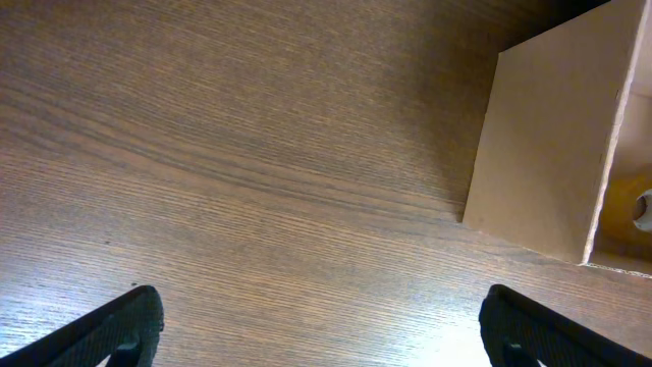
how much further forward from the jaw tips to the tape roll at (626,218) about 15.8cm
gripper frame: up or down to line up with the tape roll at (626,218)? down
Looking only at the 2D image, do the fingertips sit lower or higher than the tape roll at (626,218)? lower
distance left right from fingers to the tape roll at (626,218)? 24.5cm right
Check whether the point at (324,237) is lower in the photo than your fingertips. no
